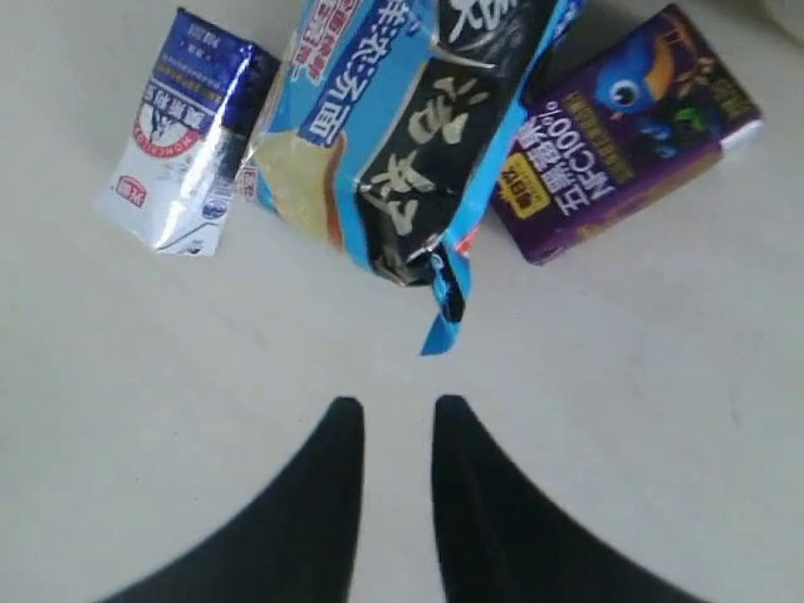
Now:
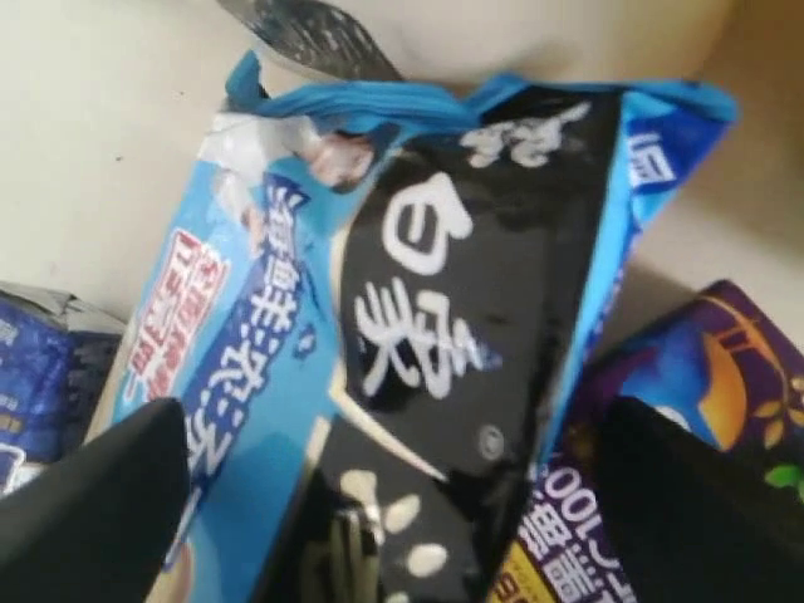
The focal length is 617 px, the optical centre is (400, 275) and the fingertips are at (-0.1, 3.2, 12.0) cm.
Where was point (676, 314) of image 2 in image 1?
[641, 25]
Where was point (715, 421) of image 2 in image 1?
[653, 86]
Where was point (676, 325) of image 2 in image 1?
[640, 31]
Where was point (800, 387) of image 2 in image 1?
[704, 62]
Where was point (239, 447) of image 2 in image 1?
[372, 84]
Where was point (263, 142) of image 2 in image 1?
out of view
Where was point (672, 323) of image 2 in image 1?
[638, 30]
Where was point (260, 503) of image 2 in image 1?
[386, 105]
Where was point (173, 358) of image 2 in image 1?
[327, 50]
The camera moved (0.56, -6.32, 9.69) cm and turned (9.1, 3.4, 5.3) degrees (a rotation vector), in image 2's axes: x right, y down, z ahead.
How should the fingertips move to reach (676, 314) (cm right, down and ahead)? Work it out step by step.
Match in image 1: (641, 25)
Lens distortion: small
Without the rotation = (641, 25) rotated by (-9.1, -3.4, -5.3) degrees = (571, 119)
Disparity in y = 119 - 314 = -195 px
Pixels from centre = 119 - 275 = -156 px
Depth = (focal length × move down - pixels from centre × move ahead) / disparity = (617 × (-6.32) - (-156) × 9.69) / (-195) = (-3899.44 - (-1511.64)) / (-195) = -2387.8 / (-195) = 12.2 cm
Right of the camera = (x - centre x) × depth / focal length = (676 - 400) × 12.2 / 617 = 5.5 cm
Down from the camera = (y - centre y) × depth / focal length = (314 - 275) × 12.2 / 617 = 0.8 cm
From the fingertips = (right, down, depth) - fingertips = (5.5, 0.8, 12.2) - (-0.1, 3.2, 12.0) = (5.6, -2.4, 0.2) cm
Is that point where the fingertips would close? no
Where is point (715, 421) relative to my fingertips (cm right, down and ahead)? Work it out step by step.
Match in image 1: (653, 86)
Lens distortion: small
Without the rotation = (653, 86) rotated by (-9.1, -3.4, -5.3) degrees = (590, 172)
Disparity in y = 172 - 421 = -249 px
Pixels from centre = 172 - 275 = -103 px
Depth = (focal length × move down - pixels from centre × move ahead) / disparity = (617 × (-6.32) - (-103) × 9.69) / (-249) = (-3899.44 - (-998.07)) / (-249) = -2901.37 / (-249) = 11.7 cm
Right of the camera = (x - centre x) × depth / focal length = (715 - 400) × 11.7 / 617 = 6.0 cm
Down from the camera = (y - centre y) × depth / focal length = (421 - 275) × 11.7 / 617 = 2.8 cm
From the fingertips = (right, down, depth) - fingertips = (6.0, 2.8, 11.7) - (-0.1, 3.2, 12.0) = (6.1, -0.4, -0.3) cm
Is that point where the fingertips would close? no
